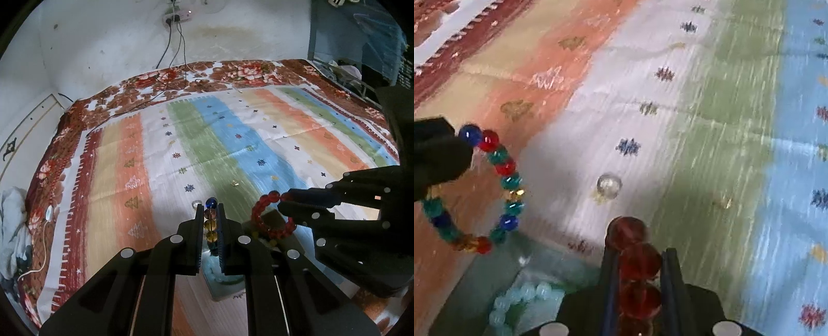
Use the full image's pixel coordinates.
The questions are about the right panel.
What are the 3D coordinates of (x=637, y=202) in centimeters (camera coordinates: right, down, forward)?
(1.4, 2.9, 31.1)

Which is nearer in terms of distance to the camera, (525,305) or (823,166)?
(525,305)

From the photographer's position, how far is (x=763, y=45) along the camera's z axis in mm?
448

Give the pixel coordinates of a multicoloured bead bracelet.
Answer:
(488, 194)

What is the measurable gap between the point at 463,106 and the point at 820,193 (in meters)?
0.40

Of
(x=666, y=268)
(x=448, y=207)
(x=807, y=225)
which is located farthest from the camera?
(x=448, y=207)

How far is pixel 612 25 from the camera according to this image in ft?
1.59

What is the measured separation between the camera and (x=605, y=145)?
0.35 meters

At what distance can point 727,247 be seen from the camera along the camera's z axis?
27.8 centimetres

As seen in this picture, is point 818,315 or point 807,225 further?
point 807,225

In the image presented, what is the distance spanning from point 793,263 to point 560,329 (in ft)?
0.79

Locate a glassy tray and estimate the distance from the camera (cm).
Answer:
(464, 319), 20.8 cm

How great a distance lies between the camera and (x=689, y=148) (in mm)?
345

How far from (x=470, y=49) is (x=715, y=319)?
1.692 feet

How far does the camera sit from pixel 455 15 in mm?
556

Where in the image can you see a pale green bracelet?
(524, 304)

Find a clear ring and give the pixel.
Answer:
[610,184]

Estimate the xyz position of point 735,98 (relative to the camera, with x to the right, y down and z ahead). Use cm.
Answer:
(12.6, -7.7, 38.6)

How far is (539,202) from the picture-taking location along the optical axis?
1.030 ft

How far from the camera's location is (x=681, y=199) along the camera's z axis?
0.31 metres

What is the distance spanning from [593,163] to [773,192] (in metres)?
0.17
